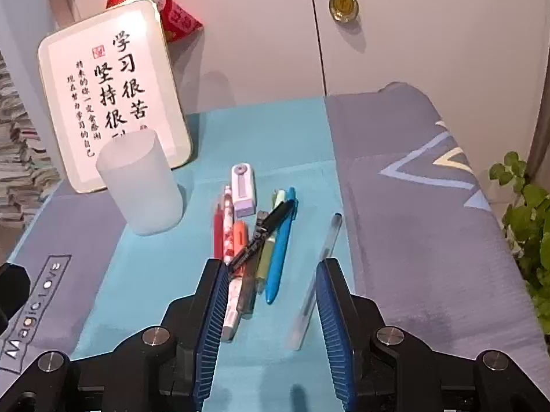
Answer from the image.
> how far apart the white-and-lilac eraser located at (241, 188) and the frosted cup located at (139, 182)
~11.4 cm
> Whats the length of the frosted cup
Estimated 11.6 cm.
> When you look at this photo, can you tell me which of the two, the frosted cup or the white-and-lilac eraser, is positioned farther away from the camera that took it?
the white-and-lilac eraser
